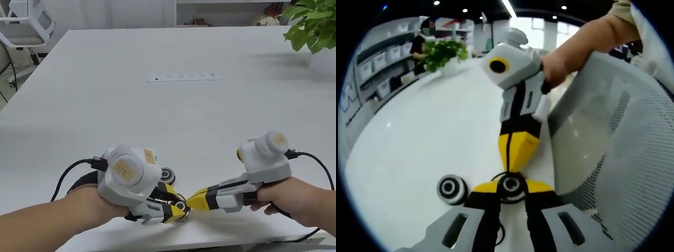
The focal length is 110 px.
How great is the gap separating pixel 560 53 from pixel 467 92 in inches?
12.70

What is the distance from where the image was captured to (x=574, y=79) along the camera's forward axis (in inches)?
7.91

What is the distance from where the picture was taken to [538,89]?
0.13 meters

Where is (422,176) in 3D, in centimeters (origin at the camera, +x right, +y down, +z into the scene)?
(-15.0, 8.2, 13.6)

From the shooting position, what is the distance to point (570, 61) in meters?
0.17

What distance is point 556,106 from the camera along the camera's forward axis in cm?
25.5

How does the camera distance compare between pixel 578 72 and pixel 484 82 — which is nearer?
pixel 578 72

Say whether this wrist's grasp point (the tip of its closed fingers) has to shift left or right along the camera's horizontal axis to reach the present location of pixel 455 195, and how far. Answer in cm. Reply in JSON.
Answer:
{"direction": "left", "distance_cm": 7.0}

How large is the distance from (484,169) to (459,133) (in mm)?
102

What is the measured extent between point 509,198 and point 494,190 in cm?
4.0

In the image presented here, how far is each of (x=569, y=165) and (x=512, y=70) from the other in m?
0.18

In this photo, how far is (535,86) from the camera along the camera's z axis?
5.18 inches

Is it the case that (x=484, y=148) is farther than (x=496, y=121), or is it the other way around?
(x=496, y=121)

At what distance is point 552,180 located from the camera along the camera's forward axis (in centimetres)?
14.1

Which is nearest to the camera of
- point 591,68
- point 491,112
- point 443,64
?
point 591,68

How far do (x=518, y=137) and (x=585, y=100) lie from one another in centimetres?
16.3

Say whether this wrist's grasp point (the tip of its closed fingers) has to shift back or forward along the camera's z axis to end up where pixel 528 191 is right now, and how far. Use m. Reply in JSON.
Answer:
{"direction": "back", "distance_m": 0.031}

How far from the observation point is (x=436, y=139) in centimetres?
20.1

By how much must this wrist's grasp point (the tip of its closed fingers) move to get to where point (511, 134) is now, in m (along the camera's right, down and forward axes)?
(-0.001, -0.051, 0.022)

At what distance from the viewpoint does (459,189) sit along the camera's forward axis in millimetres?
114

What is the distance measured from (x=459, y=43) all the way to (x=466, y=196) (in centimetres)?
81.8

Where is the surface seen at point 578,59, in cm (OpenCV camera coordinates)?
(14.0, -14.1, 16.1)

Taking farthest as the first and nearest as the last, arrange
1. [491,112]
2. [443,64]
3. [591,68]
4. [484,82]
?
[443,64] > [484,82] > [491,112] > [591,68]

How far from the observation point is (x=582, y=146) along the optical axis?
0.17 metres

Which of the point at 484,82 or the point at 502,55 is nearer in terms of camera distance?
the point at 502,55

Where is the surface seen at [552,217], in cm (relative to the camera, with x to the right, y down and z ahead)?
(2.4, 5.0, 4.5)

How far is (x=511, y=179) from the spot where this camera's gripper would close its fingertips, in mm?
8
